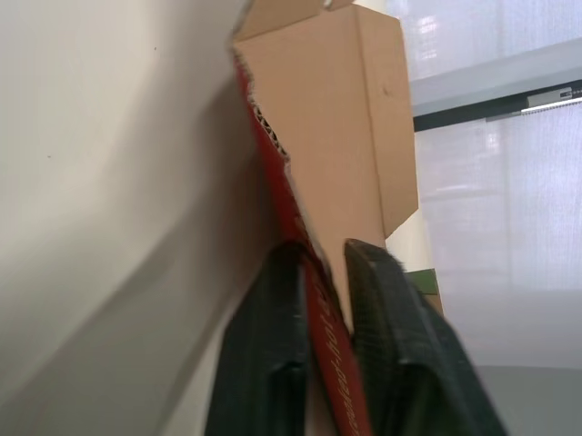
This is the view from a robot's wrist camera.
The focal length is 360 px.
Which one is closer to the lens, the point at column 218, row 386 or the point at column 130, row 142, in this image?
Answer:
The point at column 218, row 386, I think.
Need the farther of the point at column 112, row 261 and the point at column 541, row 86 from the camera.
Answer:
That's the point at column 541, row 86.
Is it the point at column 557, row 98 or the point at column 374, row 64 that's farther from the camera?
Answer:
Looks like the point at column 557, row 98.
